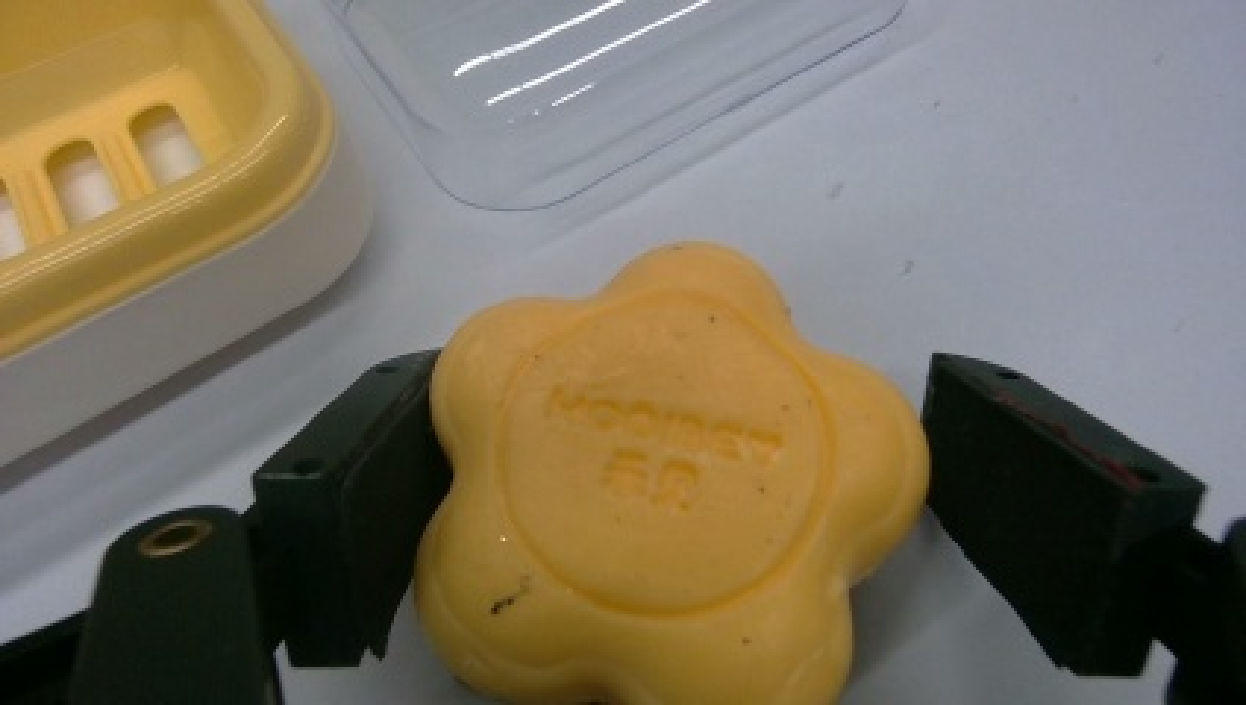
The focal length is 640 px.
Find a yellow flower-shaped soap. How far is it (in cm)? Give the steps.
Position in the image: (686, 456)
Edge pixels: (454, 474), (924, 474)
Span in pixels = 924 - 454 = 470 px
Real span ≈ 5.2 cm
Depth = focal length * real span / span in pixels = 640 * 5.2 / 470 = 7.1 cm
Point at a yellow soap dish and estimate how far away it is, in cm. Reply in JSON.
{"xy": [189, 198], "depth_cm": 9.0}
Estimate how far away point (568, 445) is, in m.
0.072
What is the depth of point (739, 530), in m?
0.068
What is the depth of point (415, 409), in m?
0.076
